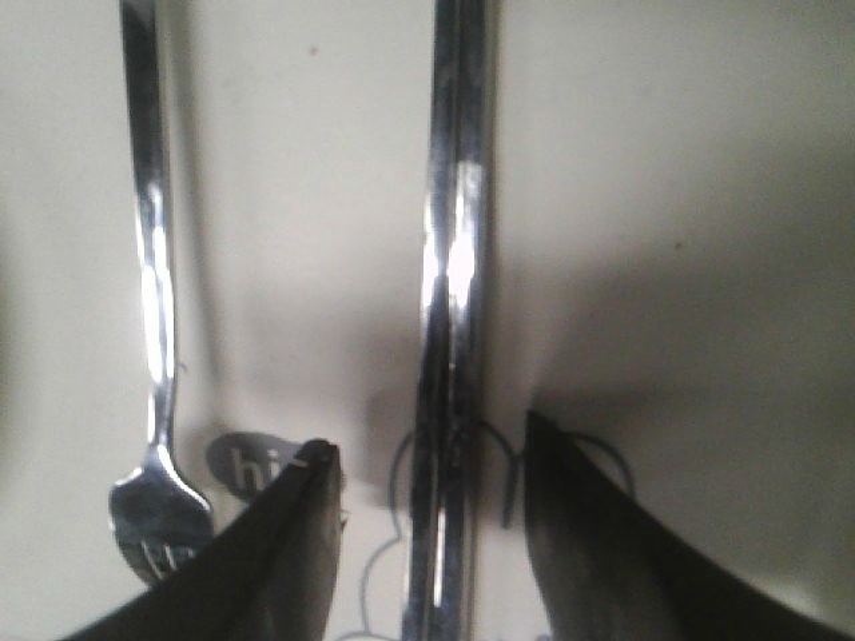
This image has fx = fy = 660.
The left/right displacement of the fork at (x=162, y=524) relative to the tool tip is 5.7 cm left.
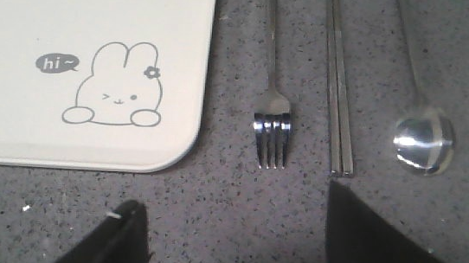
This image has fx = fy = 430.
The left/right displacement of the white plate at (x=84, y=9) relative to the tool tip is 12.2 cm left.
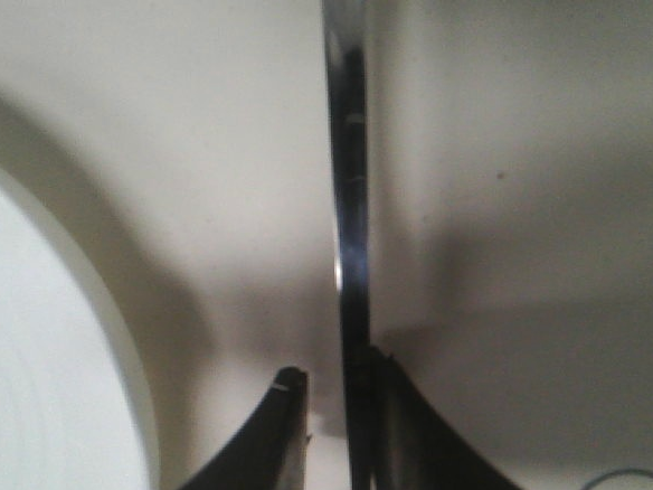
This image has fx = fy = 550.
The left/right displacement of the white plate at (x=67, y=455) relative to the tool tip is 7.6 cm left.
